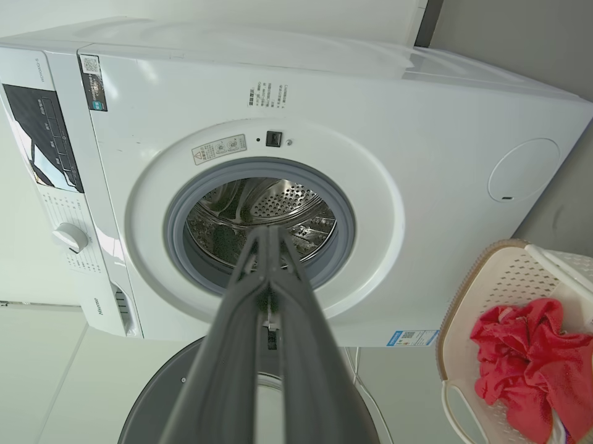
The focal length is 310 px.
Is it the spot at pixel <235, 168> or the spot at pixel <164, 248> that's closer to the camera? Use a full sentence.
Answer: When the spot at pixel <235, 168> and the spot at pixel <164, 248> are compared by distance to the camera, the closer is the spot at pixel <235, 168>.
How much is the distance from the spot at pixel <500, 105> to the spot at pixel <421, 227>? I need it in millimetres. Use a full sentence.
Answer: The real-world distance between the spot at pixel <500, 105> and the spot at pixel <421, 227> is approximately 215 millimetres.
Give an estimate of the distance between the spot at pixel <247, 157> and the spot at pixel <164, 248>. I need it in millimetres. Use a full sentence.
Answer: Taking depth into account, the spot at pixel <247, 157> and the spot at pixel <164, 248> are 242 millimetres apart.
How much further from the camera does the spot at pixel <565, 308> appear to be than the spot at pixel <359, 112>? I need it in millimetres. Use a full sentence.
Answer: In this image, the spot at pixel <565, 308> is behind the spot at pixel <359, 112> by roughly 94 millimetres.
Please give distance of the spot at pixel <359, 112> from the spot at pixel <565, 308>. I need it in millimetres. Use a full sentence.
Answer: Measured in 3D, the distance from the spot at pixel <359, 112> to the spot at pixel <565, 308> is 451 millimetres.
What's the camera depth reading for the spot at pixel <247, 157>? I need it in millimetres. Use a full sentence.
Answer: From the viewpoint of this photo, the spot at pixel <247, 157> is 457 millimetres away.
